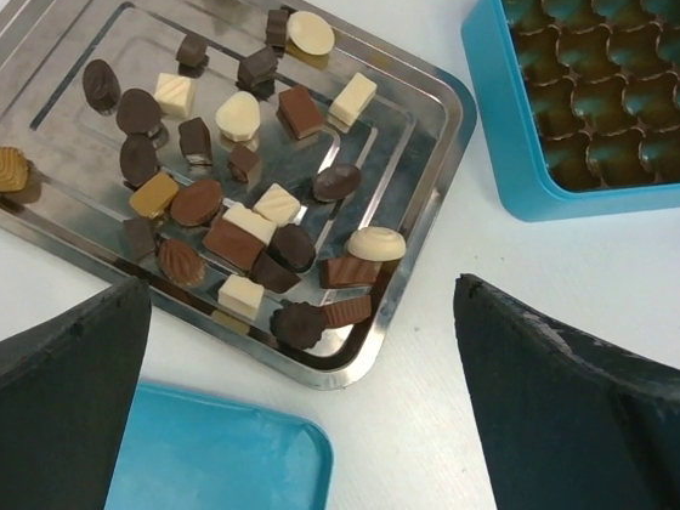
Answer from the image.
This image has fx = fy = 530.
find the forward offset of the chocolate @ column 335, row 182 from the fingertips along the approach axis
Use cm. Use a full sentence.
In the gripper's forward direction, the gap from the tips to the chocolate @ column 335, row 182 measures 17.0 cm.

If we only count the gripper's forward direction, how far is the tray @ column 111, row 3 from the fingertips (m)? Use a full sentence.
The gripper's remaining advance to be level with the tray @ column 111, row 3 is 0.306 m.

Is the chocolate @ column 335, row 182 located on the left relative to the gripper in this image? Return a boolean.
False

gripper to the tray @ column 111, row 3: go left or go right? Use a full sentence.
For alignment with the tray @ column 111, row 3, the direction of travel is left.

